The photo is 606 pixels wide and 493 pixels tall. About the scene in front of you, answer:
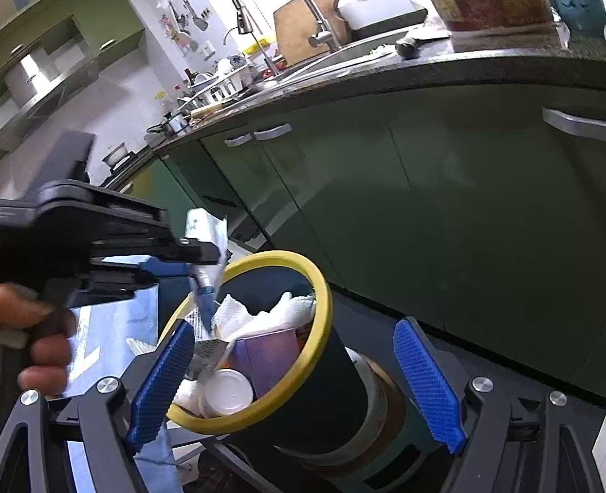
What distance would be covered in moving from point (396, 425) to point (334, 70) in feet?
2.174

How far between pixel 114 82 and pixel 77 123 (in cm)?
43.5

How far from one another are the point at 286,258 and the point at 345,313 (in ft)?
2.738

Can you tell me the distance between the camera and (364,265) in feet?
2.842

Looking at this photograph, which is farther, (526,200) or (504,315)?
(504,315)

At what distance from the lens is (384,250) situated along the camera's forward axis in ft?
2.374

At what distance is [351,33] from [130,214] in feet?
3.372

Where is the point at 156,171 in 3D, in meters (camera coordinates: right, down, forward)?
(-0.931, -0.478, 1.709)

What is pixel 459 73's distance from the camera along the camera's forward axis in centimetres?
28.1

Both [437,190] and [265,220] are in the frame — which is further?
[265,220]

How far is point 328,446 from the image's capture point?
0.373 meters

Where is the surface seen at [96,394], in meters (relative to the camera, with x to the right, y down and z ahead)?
(-0.056, 0.041, 0.060)

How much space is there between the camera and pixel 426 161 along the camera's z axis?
430 mm

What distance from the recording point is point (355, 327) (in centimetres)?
106.5

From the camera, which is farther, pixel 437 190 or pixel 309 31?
pixel 309 31

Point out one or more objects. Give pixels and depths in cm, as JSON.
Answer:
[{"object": "dark countertop", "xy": [487, 67], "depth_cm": 24.6}, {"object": "sachet", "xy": [206, 228], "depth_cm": 26.1}, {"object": "white lidded pot", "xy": [228, 393], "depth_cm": 24.0}]

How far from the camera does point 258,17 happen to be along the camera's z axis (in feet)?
4.044

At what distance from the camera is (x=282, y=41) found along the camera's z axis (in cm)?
104.8
